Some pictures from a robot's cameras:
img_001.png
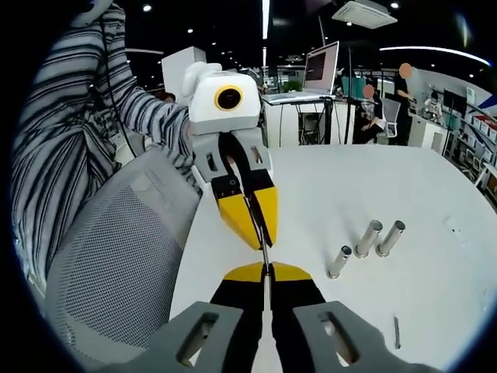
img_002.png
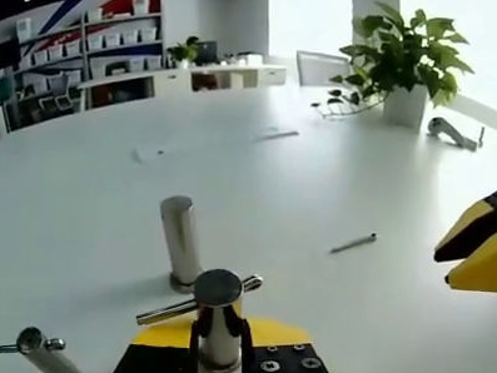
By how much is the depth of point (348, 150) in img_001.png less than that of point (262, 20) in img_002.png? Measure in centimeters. 353.1 cm
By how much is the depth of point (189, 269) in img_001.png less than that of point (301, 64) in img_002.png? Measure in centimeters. 127.3 cm
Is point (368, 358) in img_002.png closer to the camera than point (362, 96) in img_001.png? yep
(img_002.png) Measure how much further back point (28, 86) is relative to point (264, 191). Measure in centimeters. 314.8 cm
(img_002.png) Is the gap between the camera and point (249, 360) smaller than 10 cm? yep
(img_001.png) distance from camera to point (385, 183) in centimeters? 34.1 cm
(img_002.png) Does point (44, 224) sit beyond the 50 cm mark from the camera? nope
